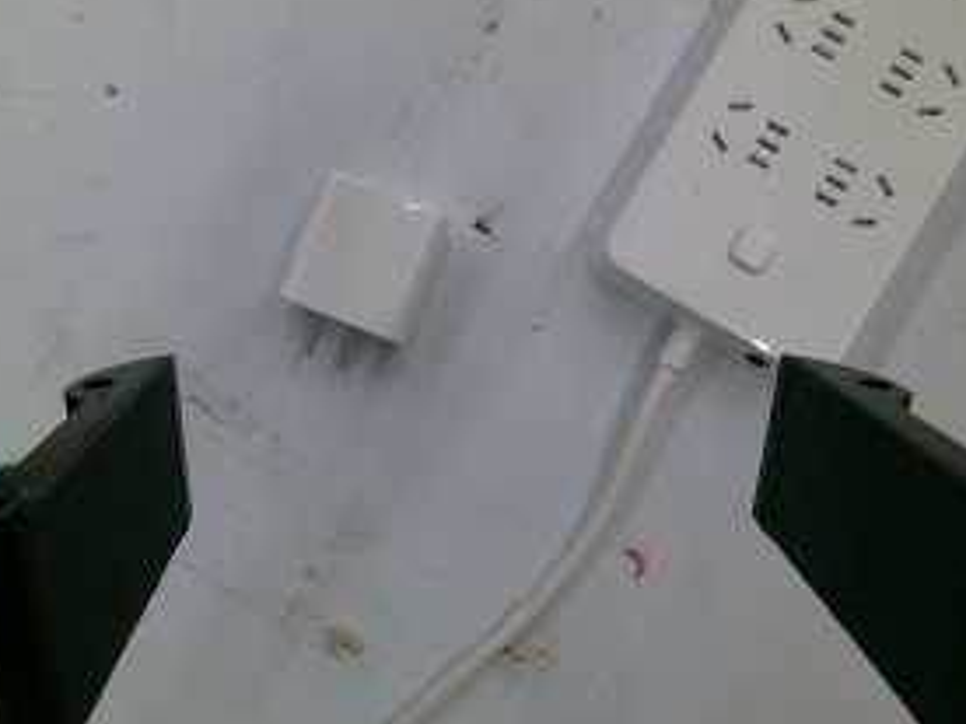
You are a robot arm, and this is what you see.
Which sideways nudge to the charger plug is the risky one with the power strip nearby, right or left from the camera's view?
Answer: right
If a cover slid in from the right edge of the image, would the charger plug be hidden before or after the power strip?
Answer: after
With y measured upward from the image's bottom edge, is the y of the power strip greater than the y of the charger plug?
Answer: yes
